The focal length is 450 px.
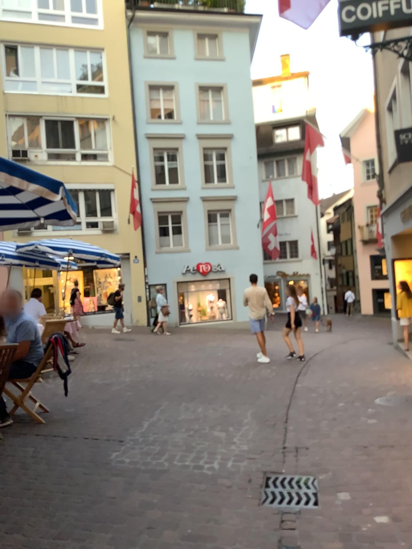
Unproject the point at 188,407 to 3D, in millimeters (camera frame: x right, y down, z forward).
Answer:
(-176, 1505, 4887)

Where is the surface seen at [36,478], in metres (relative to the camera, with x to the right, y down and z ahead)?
(-1.20, 1.49, 3.21)

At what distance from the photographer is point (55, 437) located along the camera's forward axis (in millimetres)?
4023

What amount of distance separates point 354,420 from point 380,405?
51 centimetres

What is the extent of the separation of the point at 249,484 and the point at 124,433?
4.77 feet

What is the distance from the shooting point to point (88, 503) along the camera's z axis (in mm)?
2850

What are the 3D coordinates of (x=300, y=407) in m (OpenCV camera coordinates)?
(1.01, 1.47, 4.79)

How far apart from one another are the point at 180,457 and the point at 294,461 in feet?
2.93

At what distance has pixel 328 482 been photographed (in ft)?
10.2

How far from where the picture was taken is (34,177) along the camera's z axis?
273 centimetres

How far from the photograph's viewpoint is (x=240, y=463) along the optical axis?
3.48 metres

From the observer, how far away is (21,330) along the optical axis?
14.9 feet

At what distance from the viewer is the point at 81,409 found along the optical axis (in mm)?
4855

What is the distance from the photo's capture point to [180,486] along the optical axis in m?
3.09

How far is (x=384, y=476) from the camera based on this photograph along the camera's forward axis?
3125 mm
